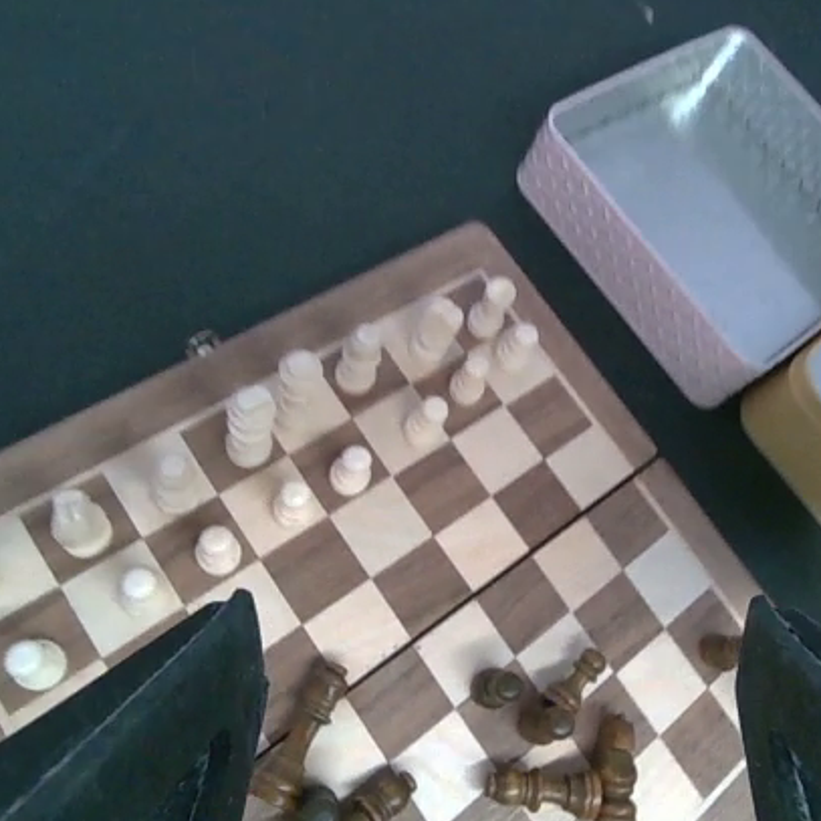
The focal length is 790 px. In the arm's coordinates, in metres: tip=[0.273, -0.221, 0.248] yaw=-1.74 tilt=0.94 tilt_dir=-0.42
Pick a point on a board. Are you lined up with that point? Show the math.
Board: at (356, 581)
Going straight down, the gripper lands at: (318, 718)
Gap right in the image: about 0.010 m
Gap up in the image: about 0.048 m
Image right, in the arm's axes = (cos(yaw), sin(yaw)) = (cos(-1.74), sin(-1.74)) = (-0.168, -0.986)
Image up, in the arm's axes = (-sin(yaw), cos(yaw)) = (0.986, -0.168)
Move = gap right * image right + gap up * image up = 0.010 * (-0.168, -0.986) + 0.048 * (0.986, -0.168) = (0.046, -0.018) m
New position = tip + move = (0.273, -0.221) + (0.046, -0.018) = (0.319, -0.239) m
Length of the move = sqrt(0.046^2 + (-0.018)^2) = 0.049 m
Lined up (within 0.02 m)? 0.049 >= 0.02, so no
